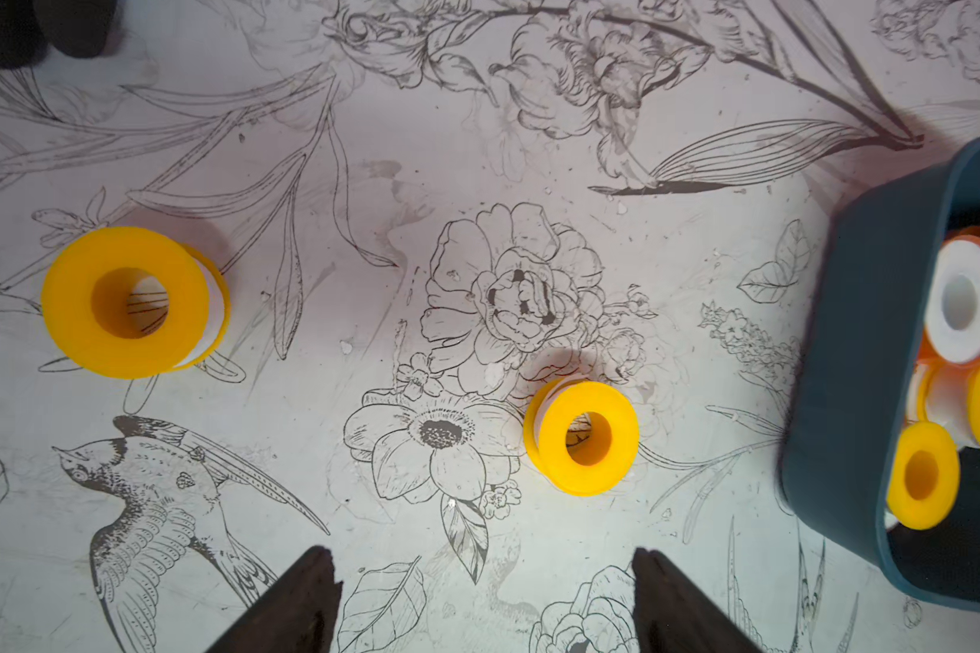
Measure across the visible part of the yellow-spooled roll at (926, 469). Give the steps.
True span ≈ 5.8 cm
Edge pixels: (916, 529), (935, 424)
Apparent span = √((935 - 916)² + (529 - 424)²) = 107 px
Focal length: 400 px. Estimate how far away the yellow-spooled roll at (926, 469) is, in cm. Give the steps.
Depth = focal length · true span / apparent span = 400 · 5.8 / 107 = 21.7 cm
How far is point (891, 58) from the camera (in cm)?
28.1
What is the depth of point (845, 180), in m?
0.275
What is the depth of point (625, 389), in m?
0.243
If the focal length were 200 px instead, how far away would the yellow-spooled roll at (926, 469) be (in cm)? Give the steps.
Depth = focal length · true span / apparent span = 200 · 5.8 / 107 = 10.8 cm
